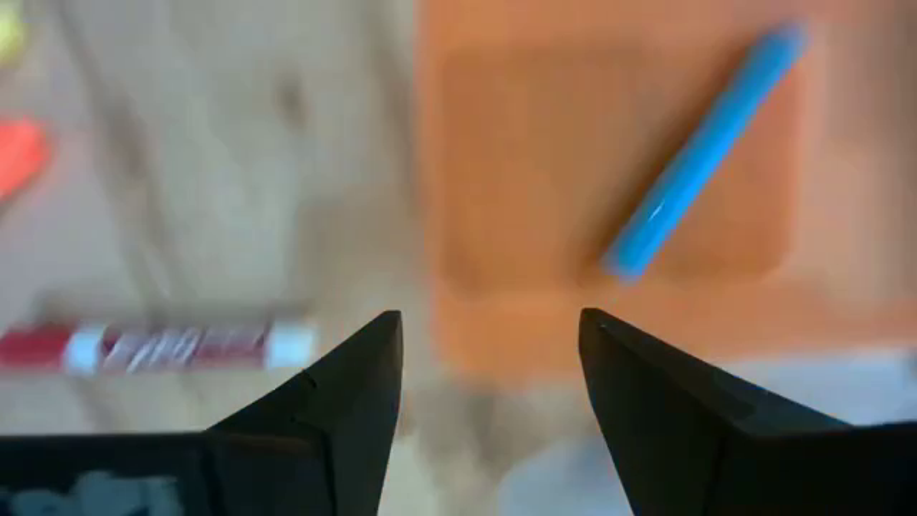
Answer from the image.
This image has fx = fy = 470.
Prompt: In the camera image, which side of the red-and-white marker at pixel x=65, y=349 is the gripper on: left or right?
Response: Right

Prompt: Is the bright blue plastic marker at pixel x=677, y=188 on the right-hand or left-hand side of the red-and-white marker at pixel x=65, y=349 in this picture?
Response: Right

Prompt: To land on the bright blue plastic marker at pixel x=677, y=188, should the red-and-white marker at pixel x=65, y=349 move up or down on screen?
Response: Up

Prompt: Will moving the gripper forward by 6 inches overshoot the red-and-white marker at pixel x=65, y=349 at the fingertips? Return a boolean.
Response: True

